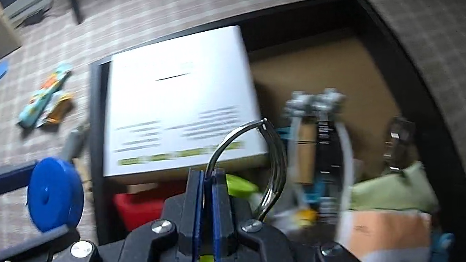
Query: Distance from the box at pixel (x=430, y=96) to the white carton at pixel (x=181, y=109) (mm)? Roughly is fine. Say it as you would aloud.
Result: two hundred thirty millimetres
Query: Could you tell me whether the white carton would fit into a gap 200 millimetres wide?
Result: yes
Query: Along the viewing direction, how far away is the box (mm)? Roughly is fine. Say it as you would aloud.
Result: one hundred seventy-seven millimetres
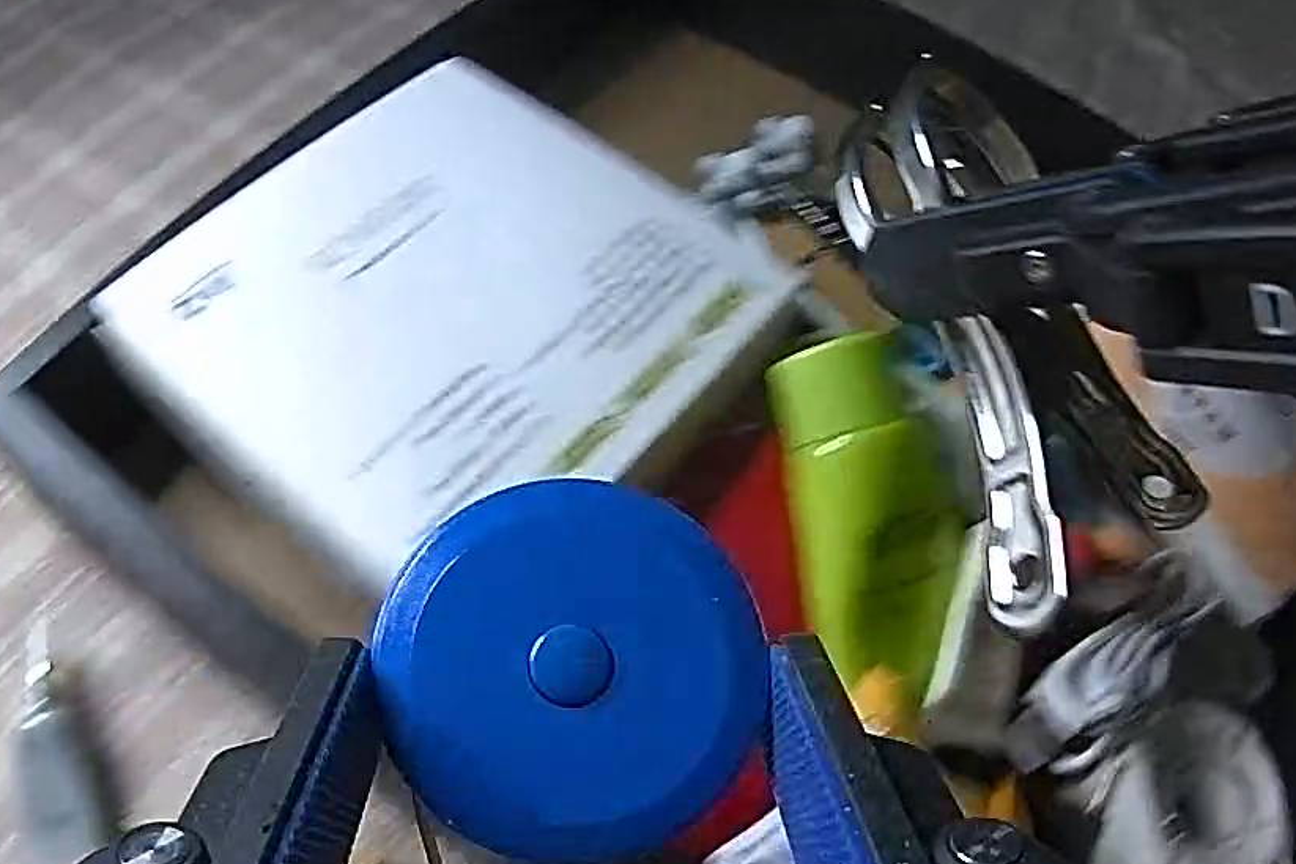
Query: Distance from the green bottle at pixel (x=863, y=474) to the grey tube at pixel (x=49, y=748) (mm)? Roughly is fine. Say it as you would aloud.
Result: one hundred ninety-seven millimetres
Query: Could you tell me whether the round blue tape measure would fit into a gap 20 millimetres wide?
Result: no
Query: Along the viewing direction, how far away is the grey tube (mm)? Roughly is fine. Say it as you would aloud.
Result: one hundred ninety-six millimetres
